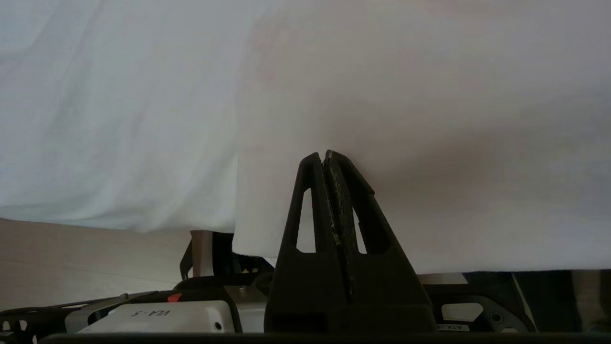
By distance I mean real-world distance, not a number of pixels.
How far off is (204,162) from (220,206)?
0.163ft

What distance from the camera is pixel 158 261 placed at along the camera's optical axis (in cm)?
116.3

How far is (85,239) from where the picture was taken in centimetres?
127.2

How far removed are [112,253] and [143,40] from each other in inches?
48.78

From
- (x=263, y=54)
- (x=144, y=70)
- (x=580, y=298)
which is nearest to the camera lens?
(x=263, y=54)

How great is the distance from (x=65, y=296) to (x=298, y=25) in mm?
1728

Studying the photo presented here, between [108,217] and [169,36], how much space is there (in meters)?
0.243

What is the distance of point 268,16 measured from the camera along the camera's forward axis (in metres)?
0.224

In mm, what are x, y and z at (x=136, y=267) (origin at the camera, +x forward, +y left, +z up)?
(1206, 670, -365)

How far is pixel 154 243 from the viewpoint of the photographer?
115.2 centimetres

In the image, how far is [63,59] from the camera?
29.8cm

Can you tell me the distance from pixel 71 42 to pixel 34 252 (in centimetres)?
154.2

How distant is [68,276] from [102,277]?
0.699 feet

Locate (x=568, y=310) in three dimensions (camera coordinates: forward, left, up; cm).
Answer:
(70.9, -60.7, -31.5)

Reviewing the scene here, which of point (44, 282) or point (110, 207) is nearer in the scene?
point (110, 207)

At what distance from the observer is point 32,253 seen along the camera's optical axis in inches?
54.18

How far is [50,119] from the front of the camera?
0.316 metres

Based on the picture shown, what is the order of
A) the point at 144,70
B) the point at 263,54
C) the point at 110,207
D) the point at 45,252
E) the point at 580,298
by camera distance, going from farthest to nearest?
the point at 45,252
the point at 580,298
the point at 110,207
the point at 144,70
the point at 263,54

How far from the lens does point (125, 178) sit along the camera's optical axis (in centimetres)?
32.8

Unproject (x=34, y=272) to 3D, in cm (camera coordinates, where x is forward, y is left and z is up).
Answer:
(139.7, 124.7, -44.5)

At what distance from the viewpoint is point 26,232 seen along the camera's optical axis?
136.6 centimetres

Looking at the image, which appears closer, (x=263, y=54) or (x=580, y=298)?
(x=263, y=54)

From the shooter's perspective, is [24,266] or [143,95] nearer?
[143,95]
